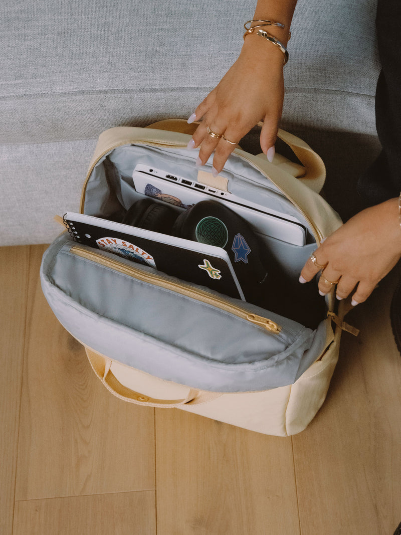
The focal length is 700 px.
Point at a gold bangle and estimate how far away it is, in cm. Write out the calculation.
Position in the image: (263, 24)
Opposite edges: (243, 25), (290, 31)
Span in pixels = √((290 − 243)² + (31 − 25)²) = 47 px
True span ≈ 5.5 cm
Distance = focal length × true span / span in pixels = 700 × 5.5 / 47 = 81.9 cm
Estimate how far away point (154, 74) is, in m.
0.998
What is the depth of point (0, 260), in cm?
128.2
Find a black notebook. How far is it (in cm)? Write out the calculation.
Position in the image: (158, 252)
Opposite edges: (63, 218), (238, 282)
Span in pixels = √((238 − 63)² + (282 − 218)²) = 186 px
True span ≈ 24.2 cm
Distance = focal length × true span / span in pixels = 700 × 24.2 / 186 = 91.1 cm
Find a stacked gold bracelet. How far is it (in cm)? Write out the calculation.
Position in the image: (267, 34)
Opposite edges: (248, 20), (287, 52)
Span in pixels = √((287 − 248)² + (52 − 20)²) = 50 px
True span ≈ 5.9 cm
Distance = focal length × true span / span in pixels = 700 × 5.9 / 50 = 82.6 cm
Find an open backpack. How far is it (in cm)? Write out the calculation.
Position in the image: (201, 319)
Opposite edges: (92, 158), (310, 419)
Span in pixels = √((310 − 92)² + (419 − 158)²) = 340 px
True span ≈ 44.2 cm
Distance = focal length × true span / span in pixels = 700 × 44.2 / 340 = 91.0 cm
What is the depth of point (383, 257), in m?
0.813
